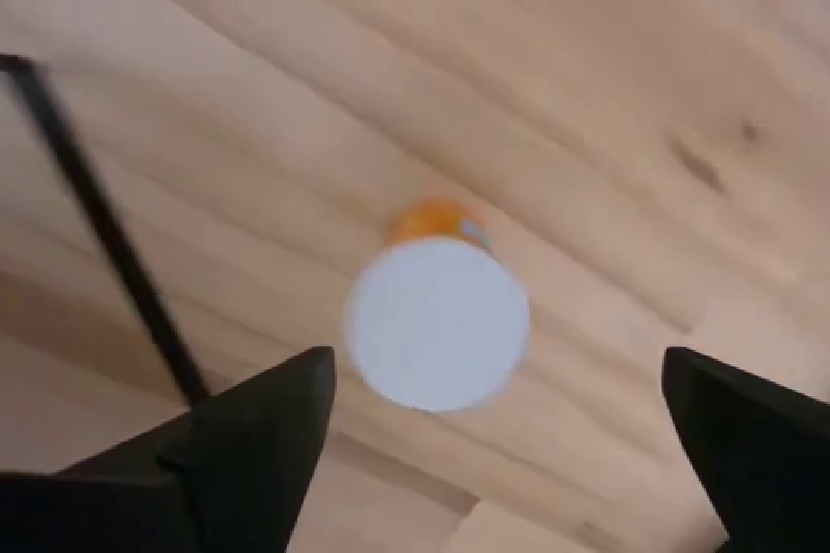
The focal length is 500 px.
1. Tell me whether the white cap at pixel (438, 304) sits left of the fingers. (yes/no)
Yes
